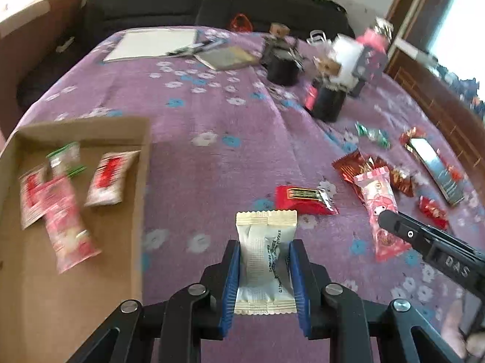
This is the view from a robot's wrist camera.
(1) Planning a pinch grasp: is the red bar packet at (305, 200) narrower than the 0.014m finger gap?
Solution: No.
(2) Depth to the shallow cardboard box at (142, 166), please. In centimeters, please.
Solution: Around 17.0cm.
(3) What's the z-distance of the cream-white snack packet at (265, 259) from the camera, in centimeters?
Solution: Around 11.4cm.
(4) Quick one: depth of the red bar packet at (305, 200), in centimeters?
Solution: Around 22.0cm.
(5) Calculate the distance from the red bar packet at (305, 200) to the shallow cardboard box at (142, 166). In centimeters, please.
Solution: Around 15.3cm.
